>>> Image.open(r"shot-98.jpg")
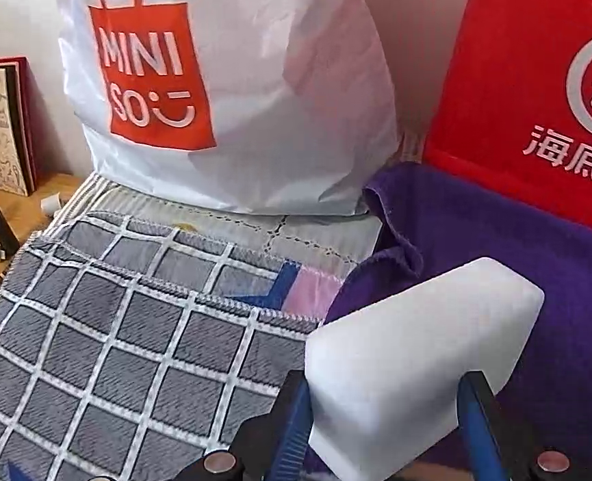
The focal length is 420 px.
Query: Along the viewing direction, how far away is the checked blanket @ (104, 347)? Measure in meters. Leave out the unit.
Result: 0.241
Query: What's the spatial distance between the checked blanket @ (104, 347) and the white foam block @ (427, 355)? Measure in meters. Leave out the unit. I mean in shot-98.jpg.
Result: 0.211
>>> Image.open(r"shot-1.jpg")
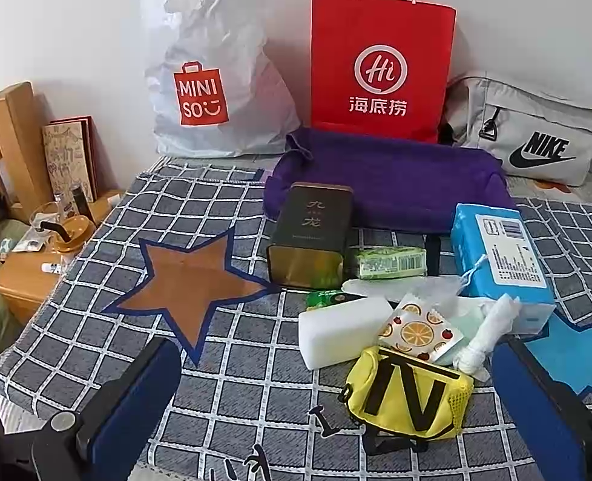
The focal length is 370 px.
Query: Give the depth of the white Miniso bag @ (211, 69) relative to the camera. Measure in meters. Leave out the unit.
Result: 0.491
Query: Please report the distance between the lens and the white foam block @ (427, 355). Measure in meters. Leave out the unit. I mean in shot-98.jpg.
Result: 0.105
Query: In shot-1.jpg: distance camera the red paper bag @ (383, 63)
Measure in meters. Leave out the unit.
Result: 0.534
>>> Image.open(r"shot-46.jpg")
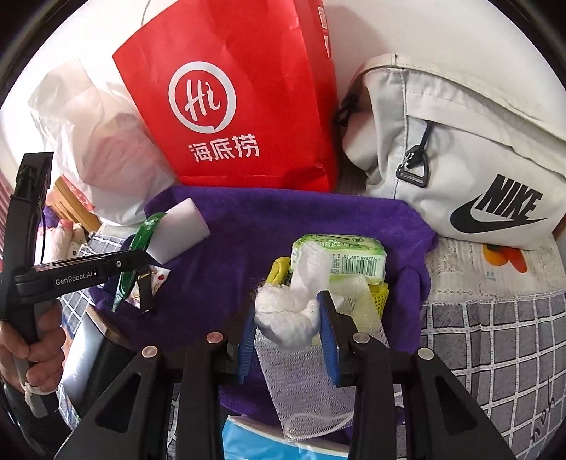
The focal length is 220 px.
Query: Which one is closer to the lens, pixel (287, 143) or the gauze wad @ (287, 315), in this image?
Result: gauze wad @ (287, 315)
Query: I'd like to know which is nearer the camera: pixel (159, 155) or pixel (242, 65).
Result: pixel (242, 65)
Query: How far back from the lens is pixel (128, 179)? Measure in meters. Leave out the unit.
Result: 0.254
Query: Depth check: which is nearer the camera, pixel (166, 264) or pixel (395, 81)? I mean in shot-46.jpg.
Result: pixel (395, 81)
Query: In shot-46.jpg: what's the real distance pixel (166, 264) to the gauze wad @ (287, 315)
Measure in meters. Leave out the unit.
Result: 0.212
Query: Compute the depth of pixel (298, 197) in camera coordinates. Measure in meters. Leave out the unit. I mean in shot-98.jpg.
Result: 0.278
